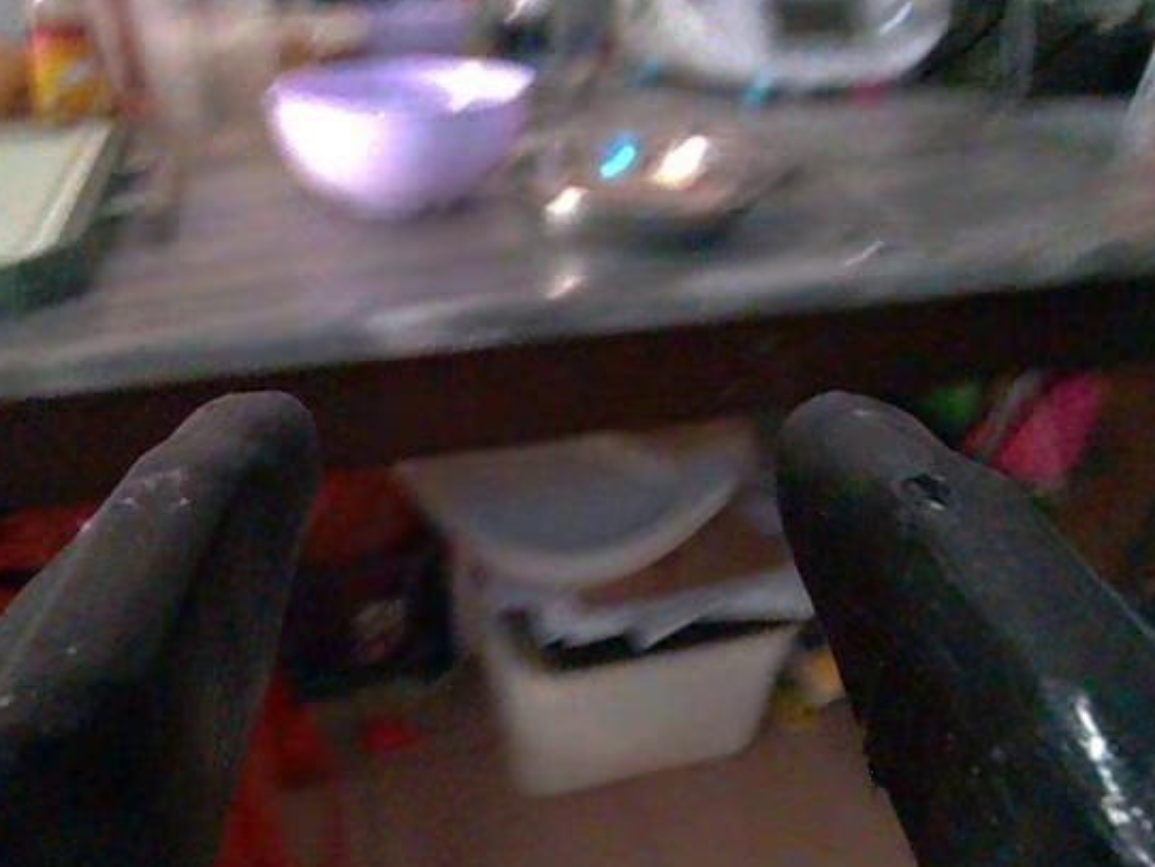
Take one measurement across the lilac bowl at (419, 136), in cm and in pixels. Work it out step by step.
Physical span ~ 12.6 cm
Edges: (276, 136), (517, 136)
Span in the image = 517 - 276 = 241 px
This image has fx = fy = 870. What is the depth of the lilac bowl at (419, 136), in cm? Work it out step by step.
Depth = focal length * physical span / span in the image = 870 * 12.6 / 241 = 45.5 cm
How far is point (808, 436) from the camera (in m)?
0.095
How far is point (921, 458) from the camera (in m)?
0.079
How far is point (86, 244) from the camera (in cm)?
41.5
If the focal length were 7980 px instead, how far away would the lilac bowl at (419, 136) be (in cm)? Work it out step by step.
Depth = focal length * physical span / span in the image = 7980 * 12.6 / 241 = 417.2 cm
